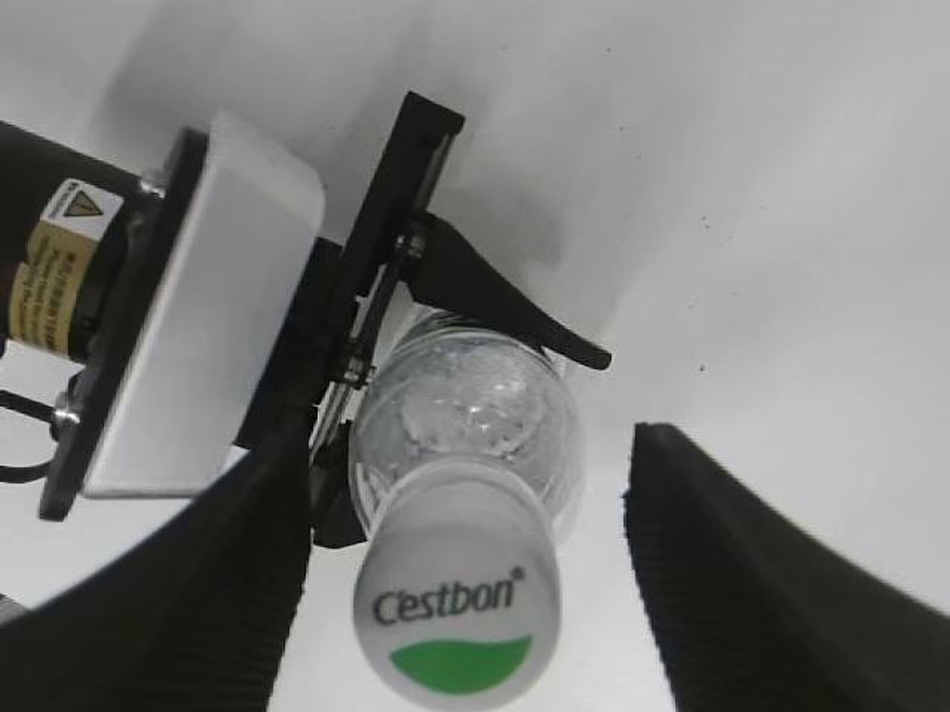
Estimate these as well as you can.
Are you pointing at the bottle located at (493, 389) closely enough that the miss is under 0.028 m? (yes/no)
yes
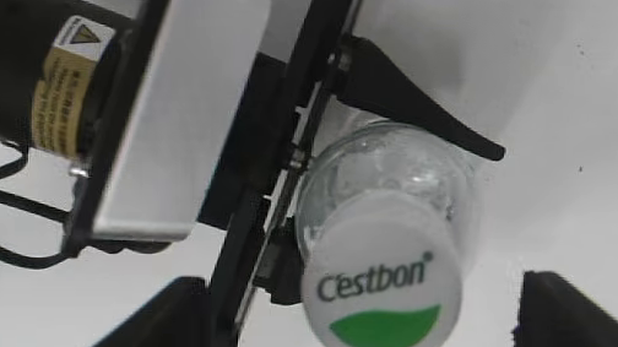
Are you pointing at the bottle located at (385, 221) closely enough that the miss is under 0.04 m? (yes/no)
yes
